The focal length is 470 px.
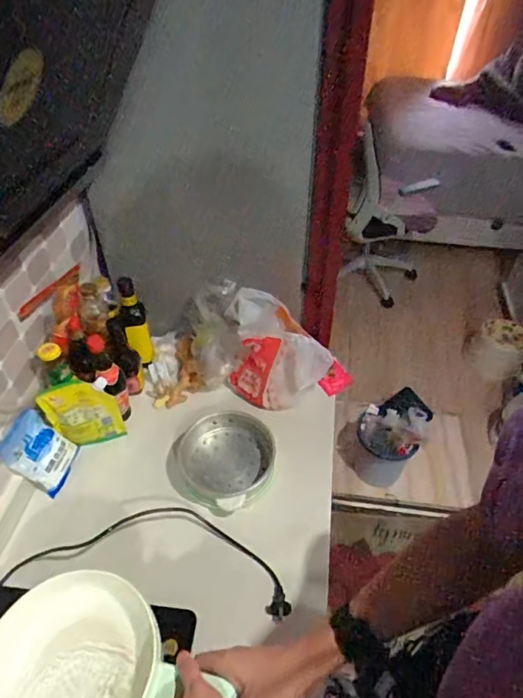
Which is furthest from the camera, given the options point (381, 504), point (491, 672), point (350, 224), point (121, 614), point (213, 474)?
point (350, 224)

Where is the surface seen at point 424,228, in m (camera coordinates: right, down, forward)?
(0.798, -0.588, 2.306)

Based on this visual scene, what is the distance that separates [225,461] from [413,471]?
1.270 m

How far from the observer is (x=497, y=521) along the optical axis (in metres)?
0.453

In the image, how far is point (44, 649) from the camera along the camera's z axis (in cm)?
55.4

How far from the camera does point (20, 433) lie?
2.837ft

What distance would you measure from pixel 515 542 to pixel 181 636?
49.3 centimetres

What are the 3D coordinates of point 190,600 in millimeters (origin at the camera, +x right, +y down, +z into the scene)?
(-128, 449, 843)

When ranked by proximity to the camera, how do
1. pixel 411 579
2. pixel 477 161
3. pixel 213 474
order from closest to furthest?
pixel 411 579 → pixel 213 474 → pixel 477 161

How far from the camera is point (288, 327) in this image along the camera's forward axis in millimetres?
1015

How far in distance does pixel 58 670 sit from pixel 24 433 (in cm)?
43.9

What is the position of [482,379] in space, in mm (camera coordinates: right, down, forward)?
(927, 129, 1979)

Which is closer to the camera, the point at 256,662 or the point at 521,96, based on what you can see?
the point at 256,662

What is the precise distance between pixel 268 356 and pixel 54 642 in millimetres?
606

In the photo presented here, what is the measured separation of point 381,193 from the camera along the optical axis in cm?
188.8

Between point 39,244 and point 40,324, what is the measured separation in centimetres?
15.3

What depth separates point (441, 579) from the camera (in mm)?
478

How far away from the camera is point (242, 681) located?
19.91 inches

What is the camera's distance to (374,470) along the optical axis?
1.891m

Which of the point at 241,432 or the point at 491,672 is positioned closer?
the point at 491,672

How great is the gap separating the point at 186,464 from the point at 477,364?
1.454m

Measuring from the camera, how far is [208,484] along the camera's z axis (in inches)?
37.97

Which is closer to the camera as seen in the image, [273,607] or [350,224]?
[273,607]
